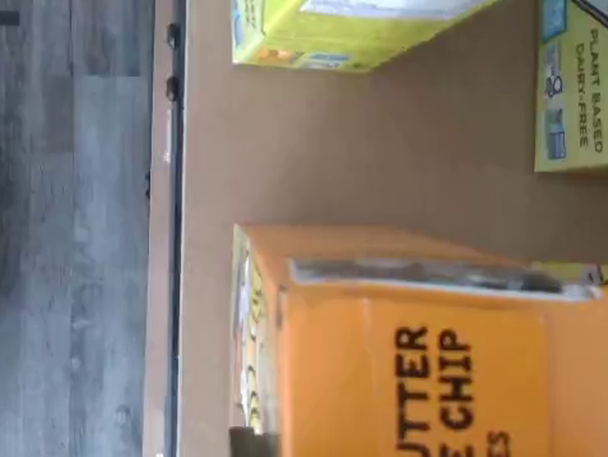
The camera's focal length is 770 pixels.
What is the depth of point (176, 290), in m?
0.275
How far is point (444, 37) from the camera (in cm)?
27.7
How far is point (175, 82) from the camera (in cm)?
28.3
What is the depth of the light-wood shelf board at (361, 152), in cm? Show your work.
Actual span ~ 12.4 cm
Endpoints: (185, 150), (533, 155)
Span in pixels = sqrt((533 - 185)**2 + (155 - 150)**2) = 348 px
Distance from the camera = focal length * actual span / span in pixels = 770 * 12.4 / 348 = 27.4 cm
